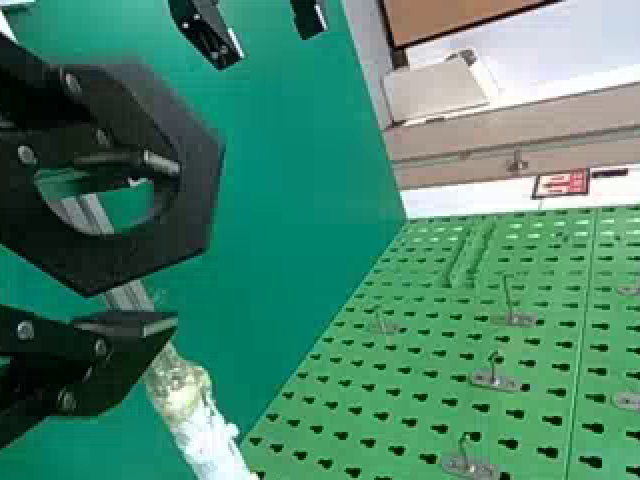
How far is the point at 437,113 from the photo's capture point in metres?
2.689

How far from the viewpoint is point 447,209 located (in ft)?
4.943

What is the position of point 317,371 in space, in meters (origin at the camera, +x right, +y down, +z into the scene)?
(-0.004, 0.253, 0.835)

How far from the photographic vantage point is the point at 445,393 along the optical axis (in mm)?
674

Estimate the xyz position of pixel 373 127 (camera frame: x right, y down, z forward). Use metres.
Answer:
(0.144, -0.301, 1.145)

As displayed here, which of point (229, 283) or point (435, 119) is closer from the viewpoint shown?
point (229, 283)

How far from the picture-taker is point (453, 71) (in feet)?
8.190

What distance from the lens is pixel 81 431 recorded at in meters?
0.560

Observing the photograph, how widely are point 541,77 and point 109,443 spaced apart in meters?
2.732

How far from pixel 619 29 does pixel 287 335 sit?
242.1 centimetres

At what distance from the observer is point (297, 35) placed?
0.935m

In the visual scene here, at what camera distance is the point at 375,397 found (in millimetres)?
723

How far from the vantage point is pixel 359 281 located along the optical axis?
1051 millimetres

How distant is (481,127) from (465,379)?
1.644 metres

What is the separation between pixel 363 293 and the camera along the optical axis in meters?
1.017

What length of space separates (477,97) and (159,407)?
260.8 cm

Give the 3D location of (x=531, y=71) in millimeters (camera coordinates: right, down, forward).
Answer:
(1253, -1005, 2461)

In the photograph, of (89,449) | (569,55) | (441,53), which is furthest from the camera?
(441,53)

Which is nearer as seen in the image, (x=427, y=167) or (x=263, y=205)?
(x=263, y=205)

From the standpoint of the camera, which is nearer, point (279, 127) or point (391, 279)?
point (279, 127)

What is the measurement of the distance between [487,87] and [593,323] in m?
2.183

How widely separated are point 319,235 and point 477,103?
6.561ft

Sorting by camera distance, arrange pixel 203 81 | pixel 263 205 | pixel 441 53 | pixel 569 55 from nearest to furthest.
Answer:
pixel 203 81, pixel 263 205, pixel 569 55, pixel 441 53
